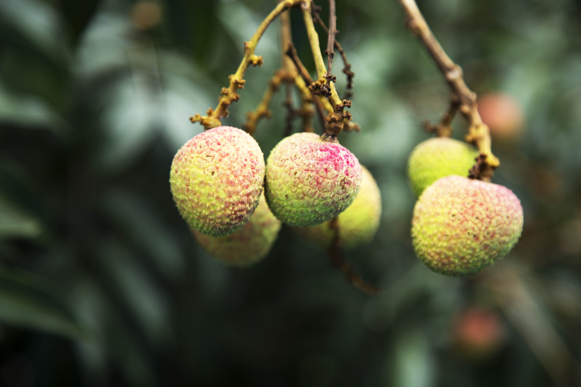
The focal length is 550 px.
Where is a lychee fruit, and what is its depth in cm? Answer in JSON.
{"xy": [465, 225], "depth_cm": 13.7}
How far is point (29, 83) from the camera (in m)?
0.198
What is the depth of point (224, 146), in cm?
12.4
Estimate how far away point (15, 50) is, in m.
0.201
